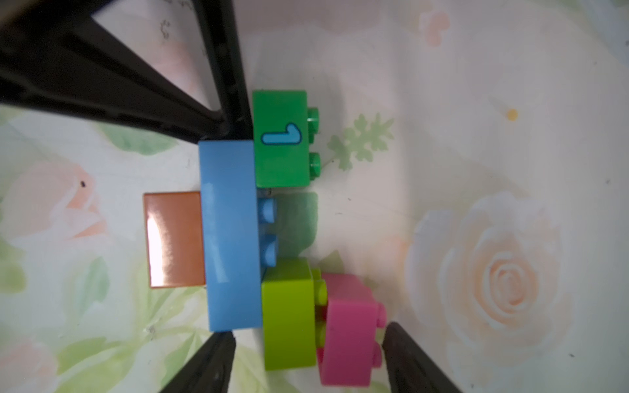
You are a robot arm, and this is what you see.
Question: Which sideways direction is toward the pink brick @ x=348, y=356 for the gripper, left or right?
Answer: Right

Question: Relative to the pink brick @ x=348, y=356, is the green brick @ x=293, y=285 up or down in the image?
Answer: Up

